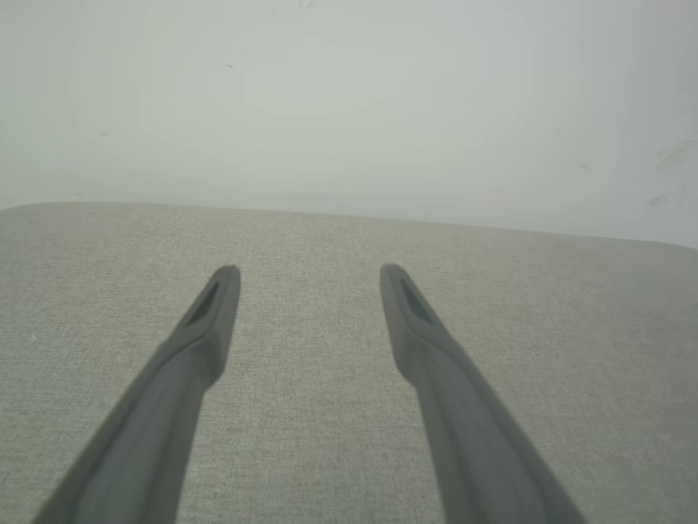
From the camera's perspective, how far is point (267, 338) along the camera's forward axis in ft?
0.882

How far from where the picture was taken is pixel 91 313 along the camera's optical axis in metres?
0.263

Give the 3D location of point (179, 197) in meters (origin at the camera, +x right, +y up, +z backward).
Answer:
(-0.305, 0.117, -0.620)

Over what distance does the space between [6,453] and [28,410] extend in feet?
0.085

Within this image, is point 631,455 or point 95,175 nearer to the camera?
point 631,455

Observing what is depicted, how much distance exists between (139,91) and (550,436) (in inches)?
25.73

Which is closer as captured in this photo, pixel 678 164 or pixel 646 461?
pixel 646 461

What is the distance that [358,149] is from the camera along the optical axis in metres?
0.613

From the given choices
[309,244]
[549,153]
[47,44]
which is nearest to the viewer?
[309,244]

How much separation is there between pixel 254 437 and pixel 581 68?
2.365 feet

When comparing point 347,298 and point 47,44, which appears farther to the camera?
point 47,44

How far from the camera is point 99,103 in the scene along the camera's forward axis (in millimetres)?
520

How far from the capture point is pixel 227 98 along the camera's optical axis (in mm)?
542

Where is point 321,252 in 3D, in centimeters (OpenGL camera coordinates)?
(-3.0, 1.1, -38.7)

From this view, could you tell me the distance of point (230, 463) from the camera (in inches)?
7.56

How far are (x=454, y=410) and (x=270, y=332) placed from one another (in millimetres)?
223

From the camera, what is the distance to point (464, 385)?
7.0 centimetres

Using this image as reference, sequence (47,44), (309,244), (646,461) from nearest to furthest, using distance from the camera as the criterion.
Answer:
(646,461)
(309,244)
(47,44)

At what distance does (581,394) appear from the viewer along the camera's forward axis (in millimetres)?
273

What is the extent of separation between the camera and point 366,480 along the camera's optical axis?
7.80 inches

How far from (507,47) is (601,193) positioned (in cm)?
36.5

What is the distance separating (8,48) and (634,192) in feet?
3.693

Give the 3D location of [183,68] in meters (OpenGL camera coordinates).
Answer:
(-0.250, 0.295, -0.510)
